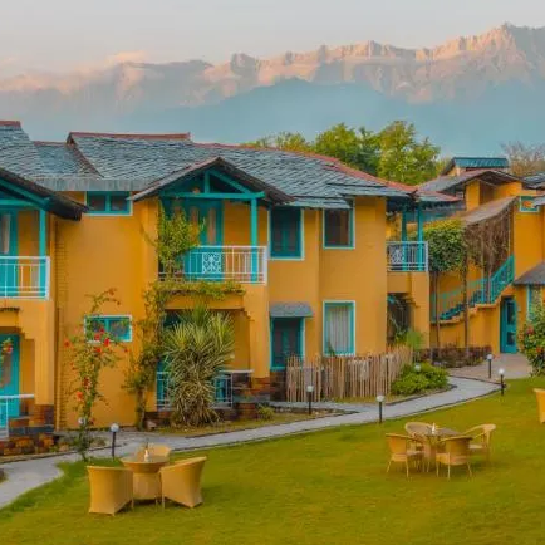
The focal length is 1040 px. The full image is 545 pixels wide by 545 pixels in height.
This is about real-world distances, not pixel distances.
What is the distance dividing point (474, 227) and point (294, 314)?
38.6ft

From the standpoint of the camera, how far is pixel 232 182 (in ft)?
82.1

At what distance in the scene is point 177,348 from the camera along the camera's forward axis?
77.1 feet

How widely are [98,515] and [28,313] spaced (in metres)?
8.22

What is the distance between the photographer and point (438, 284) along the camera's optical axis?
123 ft

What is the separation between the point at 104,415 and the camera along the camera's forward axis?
24.7 metres

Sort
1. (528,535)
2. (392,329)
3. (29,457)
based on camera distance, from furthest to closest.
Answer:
(392,329) → (29,457) → (528,535)

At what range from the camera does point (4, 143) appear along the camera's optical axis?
2665 cm

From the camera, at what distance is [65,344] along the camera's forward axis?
2206cm

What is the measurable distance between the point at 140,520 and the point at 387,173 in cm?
5089

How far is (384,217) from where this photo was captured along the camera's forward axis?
29955 mm

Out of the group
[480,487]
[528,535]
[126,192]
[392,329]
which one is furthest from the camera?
[392,329]

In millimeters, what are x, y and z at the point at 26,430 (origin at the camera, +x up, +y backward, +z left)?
(-3250, -21593, 5059)

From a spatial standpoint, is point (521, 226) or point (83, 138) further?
point (521, 226)

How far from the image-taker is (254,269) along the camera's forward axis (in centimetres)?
2519

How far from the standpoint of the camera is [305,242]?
28.1 meters

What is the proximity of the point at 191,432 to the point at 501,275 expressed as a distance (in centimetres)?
1847

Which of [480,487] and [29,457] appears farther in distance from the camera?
[29,457]

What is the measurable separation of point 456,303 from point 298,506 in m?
22.9

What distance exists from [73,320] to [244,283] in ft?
13.6

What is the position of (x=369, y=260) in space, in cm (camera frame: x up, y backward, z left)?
(34, -2974, -280)

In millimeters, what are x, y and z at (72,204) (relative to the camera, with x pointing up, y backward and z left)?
(1520, -23168, 4441)

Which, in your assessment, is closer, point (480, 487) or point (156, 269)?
point (480, 487)
